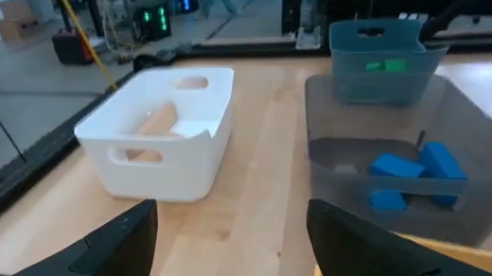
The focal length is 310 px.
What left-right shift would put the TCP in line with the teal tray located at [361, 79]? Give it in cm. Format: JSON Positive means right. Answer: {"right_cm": 16.9}
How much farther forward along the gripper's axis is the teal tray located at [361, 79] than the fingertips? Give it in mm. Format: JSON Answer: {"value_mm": 261}
